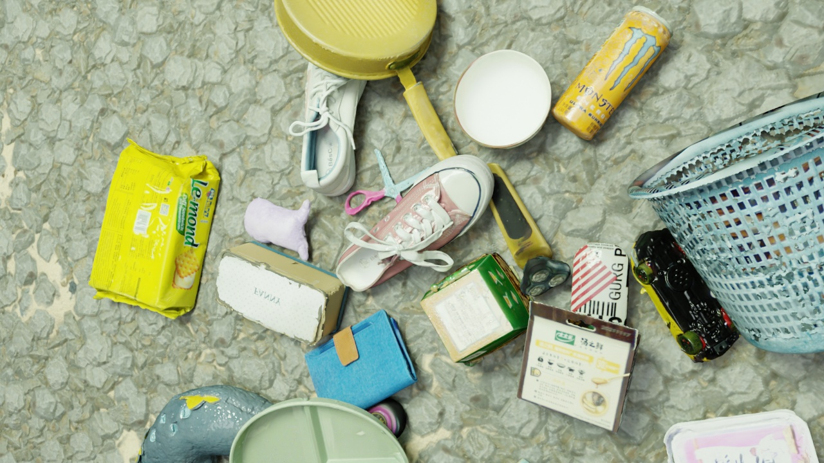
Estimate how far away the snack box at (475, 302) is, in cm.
68.9
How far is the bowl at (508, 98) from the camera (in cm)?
70.3
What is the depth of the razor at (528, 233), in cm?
69.9
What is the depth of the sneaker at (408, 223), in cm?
70.3
